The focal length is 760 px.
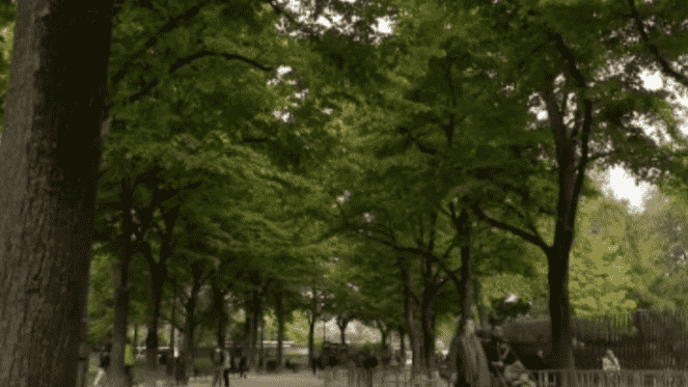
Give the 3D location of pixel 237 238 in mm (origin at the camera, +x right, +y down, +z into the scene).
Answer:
(-4476, 1868, 31617)

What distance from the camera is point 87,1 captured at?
4574 mm

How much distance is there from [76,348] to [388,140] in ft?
56.0

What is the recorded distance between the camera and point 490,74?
19443mm

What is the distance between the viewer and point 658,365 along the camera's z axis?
27.1 metres

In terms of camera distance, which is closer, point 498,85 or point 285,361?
point 498,85

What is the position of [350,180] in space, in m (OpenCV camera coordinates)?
(0.20, -0.43, 23.83)

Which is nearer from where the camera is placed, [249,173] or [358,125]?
[249,173]

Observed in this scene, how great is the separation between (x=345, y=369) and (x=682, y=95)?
1668 centimetres

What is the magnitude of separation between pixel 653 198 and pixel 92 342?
1644 inches

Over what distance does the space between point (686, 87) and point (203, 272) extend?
24.0 meters

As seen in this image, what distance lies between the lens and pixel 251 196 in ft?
82.2

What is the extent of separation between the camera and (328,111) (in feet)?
55.7

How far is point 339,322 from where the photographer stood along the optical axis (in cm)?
6094

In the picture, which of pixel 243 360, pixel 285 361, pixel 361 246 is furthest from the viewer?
pixel 285 361

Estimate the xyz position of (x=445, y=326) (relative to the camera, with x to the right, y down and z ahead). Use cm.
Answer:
(936, 1222, 6953)

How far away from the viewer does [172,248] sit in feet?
92.2

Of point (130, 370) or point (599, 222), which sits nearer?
point (130, 370)

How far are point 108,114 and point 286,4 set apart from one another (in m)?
3.59

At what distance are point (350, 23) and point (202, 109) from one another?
4.97m

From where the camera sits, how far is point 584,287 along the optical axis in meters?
41.8

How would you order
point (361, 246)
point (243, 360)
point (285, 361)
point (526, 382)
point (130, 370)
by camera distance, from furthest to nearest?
point (285, 361) → point (243, 360) → point (361, 246) → point (130, 370) → point (526, 382)

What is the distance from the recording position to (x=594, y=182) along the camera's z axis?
23.6 m
